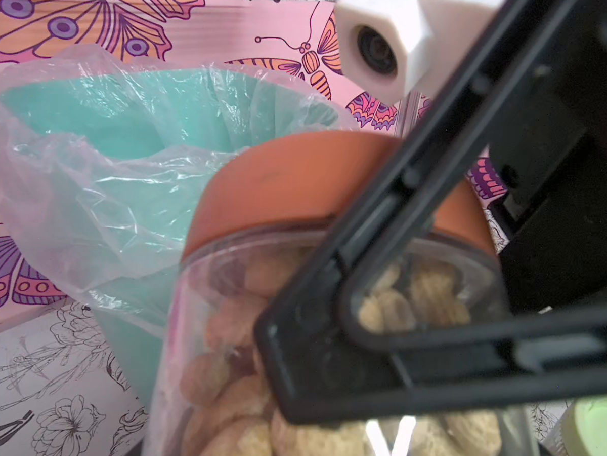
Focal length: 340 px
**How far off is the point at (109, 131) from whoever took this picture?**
329 millimeters

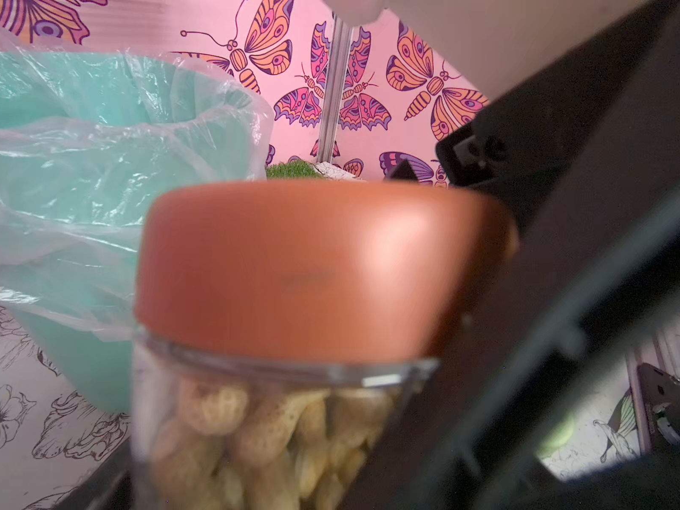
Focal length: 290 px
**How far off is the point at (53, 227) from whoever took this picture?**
113 millimeters

